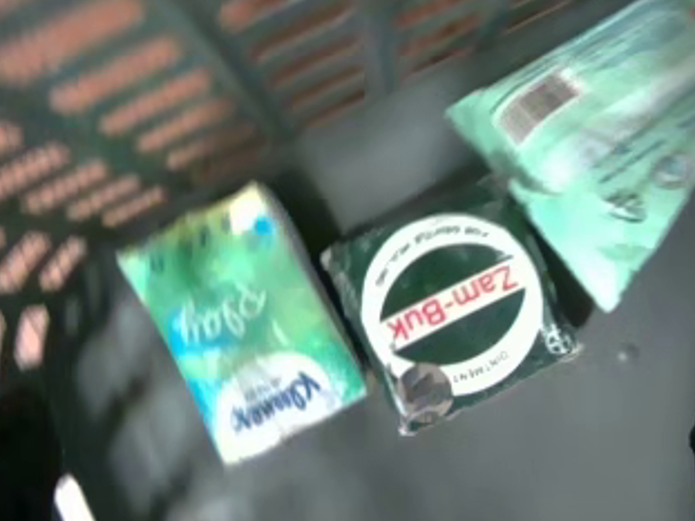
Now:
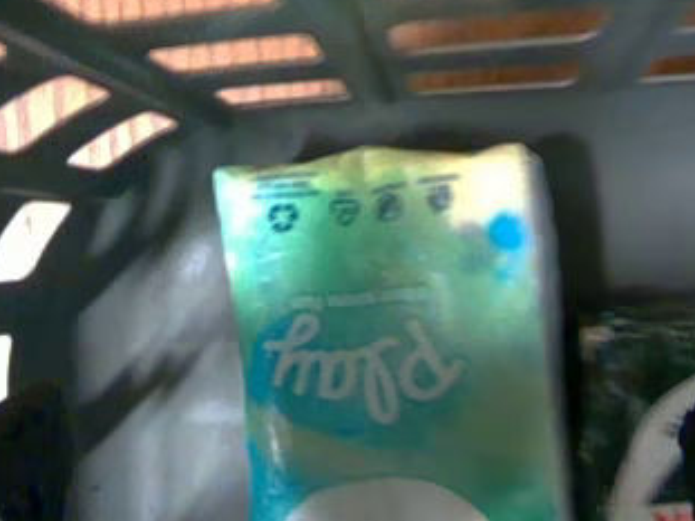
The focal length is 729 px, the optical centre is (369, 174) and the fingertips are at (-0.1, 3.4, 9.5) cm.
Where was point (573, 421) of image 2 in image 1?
[333, 299]
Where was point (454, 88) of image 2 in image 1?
[216, 170]
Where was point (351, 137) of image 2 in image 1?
[182, 215]
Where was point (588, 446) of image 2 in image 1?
[345, 307]
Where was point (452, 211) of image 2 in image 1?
[234, 227]
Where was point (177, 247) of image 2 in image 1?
[114, 314]
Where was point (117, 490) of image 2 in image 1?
[132, 461]
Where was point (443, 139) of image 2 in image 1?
[222, 195]
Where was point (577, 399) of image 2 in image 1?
[331, 288]
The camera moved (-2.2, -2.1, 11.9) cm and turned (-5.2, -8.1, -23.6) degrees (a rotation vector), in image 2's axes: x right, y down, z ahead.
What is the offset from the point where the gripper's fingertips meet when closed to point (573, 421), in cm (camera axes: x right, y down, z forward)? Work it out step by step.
Match in image 1: (333, 299)
Lens distortion: small
Corrected for the turn = (333, 299) rotated by (5.2, 8.1, 23.6) degrees = (400, 230)
Parallax in y = 230 - 421 = -191 px
Pixels from centre = 230 - 174 = 56 px
Depth = (focal length * move down - pixels from centre * move ahead) / parallax = (729 * (-2.1) - 56 * 11.9) / (-191) = (-1530.9 - 666.4) / (-191) = -2197.3 / (-191) = 11.5 cm
Right of the camera = (x - centre x) * depth / focal length = (573 - 369) * 11.5 / 729 = 3.2 cm
Down from the camera = (y - centre y) * depth / focal length = (421 - 174) * 11.5 / 729 = 3.9 cm
Offset = (right, down, depth) - fingertips = (3.2, 3.9, 11.5) - (-0.1, 3.4, 9.5) = (3.3, 0.5, 2.0) cm
If I closed now, would that point be between the fingertips? no
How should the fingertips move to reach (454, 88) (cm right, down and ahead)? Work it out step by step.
Match in image 1: (216, 170)
Lens distortion: small
Corrected for the turn = (216, 170) rotated by (5.2, 8.1, 23.6) degrees = (345, 66)
Parallax in x = 345 - 454 = -109 px
Pixels from centre = 345 - 369 = -24 px
Depth = (focal length * move right - pixels from centre * move ahead) / parallax = (729 * (-2.2) - (-24) * 11.9) / (-109) = (-1603.8 - (-285.6)) / (-109) = -1318.2 / (-109) = 12.1 cm
Right of the camera = (x - centre x) * depth / focal length = (454 - 369) * 12.1 / 729 = 1.4 cm
Down from the camera = (y - centre y) * depth / focal length = (88 - 174) * 12.1 / 729 = -1.4 cm
Offset = (right, down, depth) - fingertips = (1.4, -1.4, 12.1) - (-0.1, 3.4, 9.5) = (1.5, -4.8, 2.6) cm
If I closed now, would that point be between the fingertips? no
